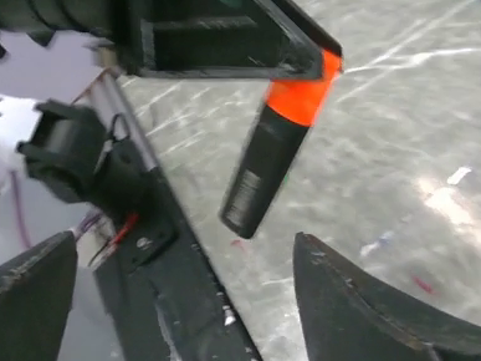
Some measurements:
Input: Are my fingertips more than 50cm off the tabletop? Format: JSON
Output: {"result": false}
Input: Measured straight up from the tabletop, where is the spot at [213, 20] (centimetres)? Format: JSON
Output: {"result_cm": 23.0}
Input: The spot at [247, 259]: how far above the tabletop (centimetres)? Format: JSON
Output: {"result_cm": 0.0}
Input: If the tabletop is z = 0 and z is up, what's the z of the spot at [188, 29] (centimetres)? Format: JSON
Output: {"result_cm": 23.1}
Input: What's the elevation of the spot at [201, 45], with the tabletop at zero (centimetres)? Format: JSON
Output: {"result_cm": 22.4}
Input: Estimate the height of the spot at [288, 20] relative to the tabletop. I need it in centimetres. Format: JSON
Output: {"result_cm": 21.7}
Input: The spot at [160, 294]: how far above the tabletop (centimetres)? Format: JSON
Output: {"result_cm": 0.0}
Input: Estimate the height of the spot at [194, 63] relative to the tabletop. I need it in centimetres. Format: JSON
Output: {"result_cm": 22.0}
